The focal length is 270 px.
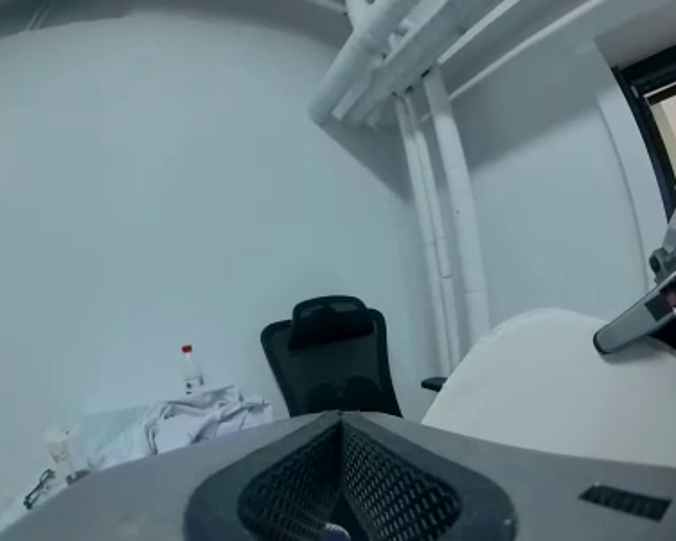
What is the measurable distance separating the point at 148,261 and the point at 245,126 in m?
0.72

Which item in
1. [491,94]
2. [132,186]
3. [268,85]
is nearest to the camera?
[132,186]

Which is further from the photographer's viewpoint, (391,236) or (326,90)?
(391,236)

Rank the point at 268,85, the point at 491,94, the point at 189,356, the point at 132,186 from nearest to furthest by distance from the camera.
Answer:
the point at 189,356
the point at 132,186
the point at 491,94
the point at 268,85

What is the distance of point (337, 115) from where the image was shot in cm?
136.9

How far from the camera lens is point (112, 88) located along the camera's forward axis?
84.8 cm

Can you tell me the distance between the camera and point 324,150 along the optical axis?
129.7 centimetres

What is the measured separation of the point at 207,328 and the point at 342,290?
594 millimetres

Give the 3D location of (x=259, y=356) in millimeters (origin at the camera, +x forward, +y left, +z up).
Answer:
(1006, 305, -336)

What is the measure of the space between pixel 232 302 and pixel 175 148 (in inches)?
26.62

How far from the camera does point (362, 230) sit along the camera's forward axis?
132.7cm

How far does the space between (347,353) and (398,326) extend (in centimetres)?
40.9

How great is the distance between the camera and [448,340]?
104.3 centimetres

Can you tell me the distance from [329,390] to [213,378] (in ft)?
1.45

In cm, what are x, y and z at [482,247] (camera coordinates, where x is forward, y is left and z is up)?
(112.8, -64.3, 10.8)

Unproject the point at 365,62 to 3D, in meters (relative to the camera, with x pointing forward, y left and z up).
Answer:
(0.959, -0.114, 0.852)

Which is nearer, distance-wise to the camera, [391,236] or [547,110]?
[547,110]

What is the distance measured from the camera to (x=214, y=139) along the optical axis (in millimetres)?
1045

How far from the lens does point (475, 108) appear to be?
42.20 inches

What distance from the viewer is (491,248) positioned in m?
1.09

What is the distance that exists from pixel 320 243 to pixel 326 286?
195 millimetres

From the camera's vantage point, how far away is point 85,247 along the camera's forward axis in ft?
2.50

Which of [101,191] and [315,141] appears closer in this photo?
[101,191]
